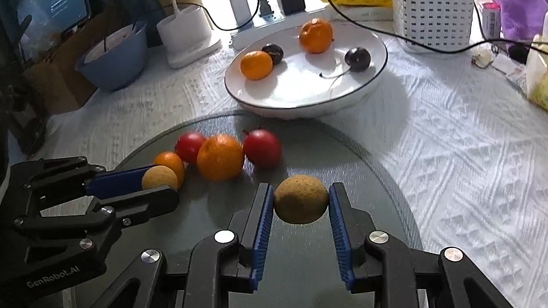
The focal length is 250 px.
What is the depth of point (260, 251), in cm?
7.7
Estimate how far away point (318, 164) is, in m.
0.193
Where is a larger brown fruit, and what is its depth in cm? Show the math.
Position in the image: (300, 200)
Edges: (301, 174), (301, 225)
Size in the image = 225 - 174 = 51 px
Real size ~ 2.5 cm
Distance from the camera = focal length * real size / size in the image = 250 * 2.5 / 51 = 12.3 cm
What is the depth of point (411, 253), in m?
0.072
